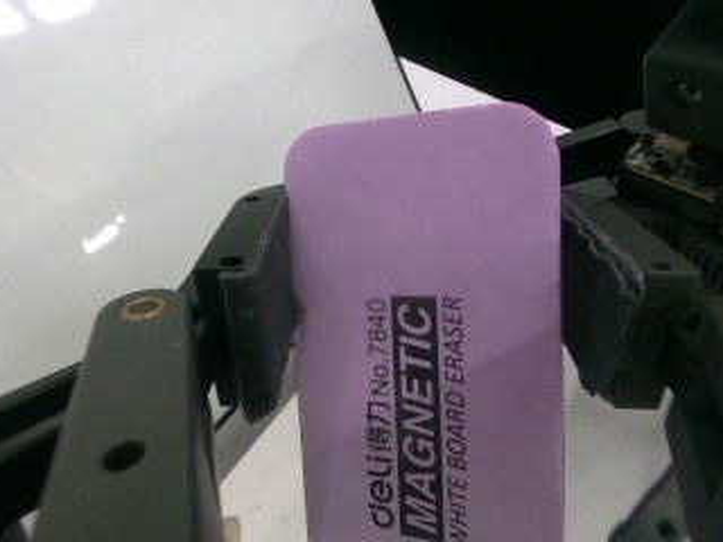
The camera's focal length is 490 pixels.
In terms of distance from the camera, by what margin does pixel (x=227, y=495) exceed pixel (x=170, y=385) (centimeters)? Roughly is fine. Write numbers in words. thirteen centimetres
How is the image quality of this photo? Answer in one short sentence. The photo is a little soft and grainy, but the large printed letters are still readable.
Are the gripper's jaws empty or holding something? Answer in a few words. Holding something
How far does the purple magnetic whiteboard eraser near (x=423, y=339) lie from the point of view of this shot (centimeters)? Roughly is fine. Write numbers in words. ten centimetres
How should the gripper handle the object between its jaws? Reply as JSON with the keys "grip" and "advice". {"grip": "both side edges", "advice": "Keep a gentle, steady squeeze so it neither slips nor gets crushed."}
